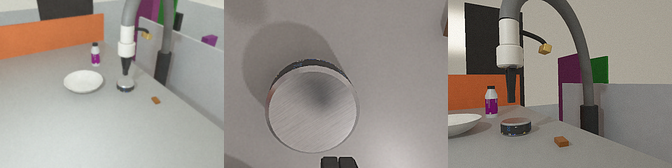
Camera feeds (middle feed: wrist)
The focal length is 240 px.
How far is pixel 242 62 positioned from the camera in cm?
22.7

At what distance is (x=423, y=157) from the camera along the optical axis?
0.287m

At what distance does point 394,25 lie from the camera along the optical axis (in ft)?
0.774

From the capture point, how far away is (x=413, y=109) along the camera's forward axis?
0.267m

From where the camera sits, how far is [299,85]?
20.5 cm
